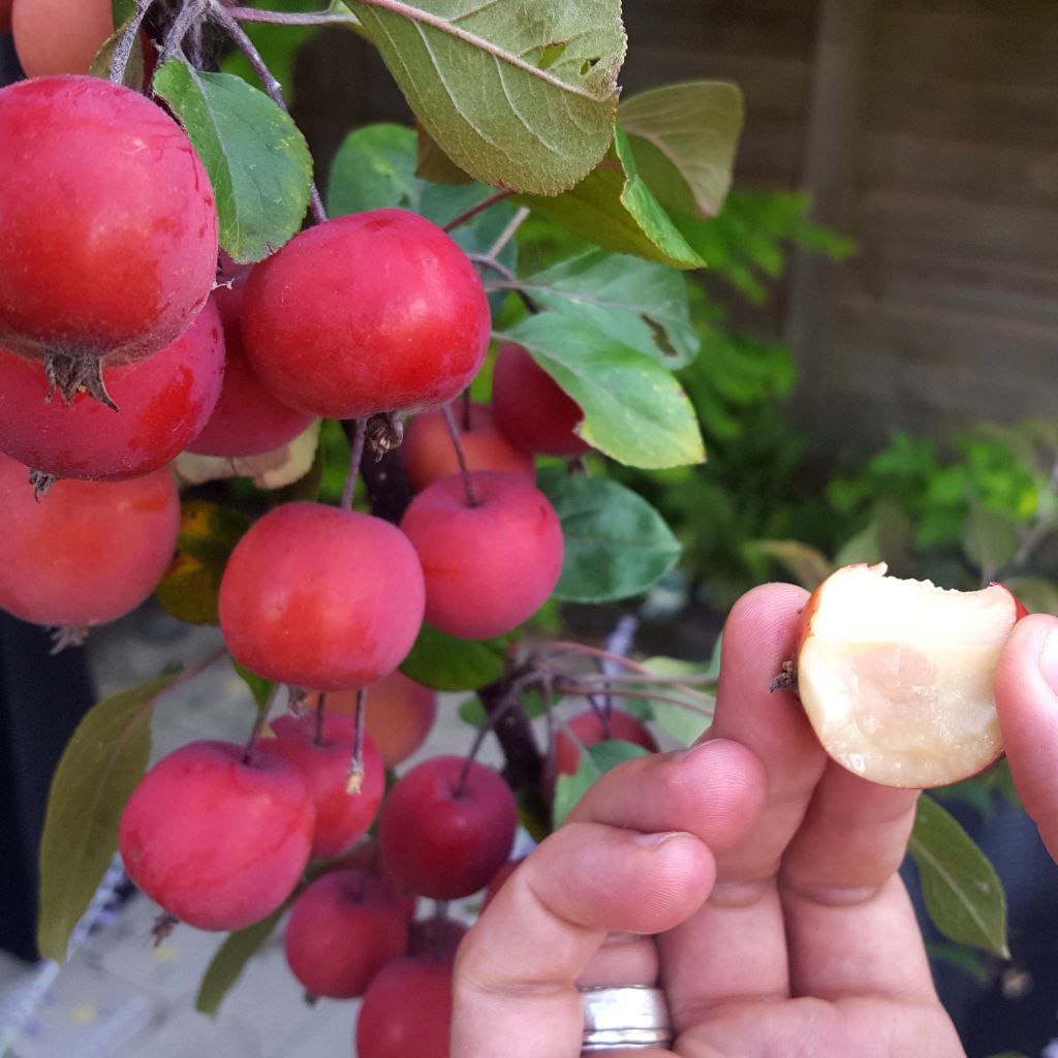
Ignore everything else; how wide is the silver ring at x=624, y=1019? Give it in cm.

Around 1.8 cm

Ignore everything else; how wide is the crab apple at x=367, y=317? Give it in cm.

Around 3.8 cm

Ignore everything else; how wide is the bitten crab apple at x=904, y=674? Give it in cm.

Around 4.5 cm

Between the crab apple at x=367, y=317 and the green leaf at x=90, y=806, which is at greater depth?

The green leaf

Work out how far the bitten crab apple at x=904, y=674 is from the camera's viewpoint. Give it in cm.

Around 33.7 cm

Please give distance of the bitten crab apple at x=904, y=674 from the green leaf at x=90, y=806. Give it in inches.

Around 6.9 in

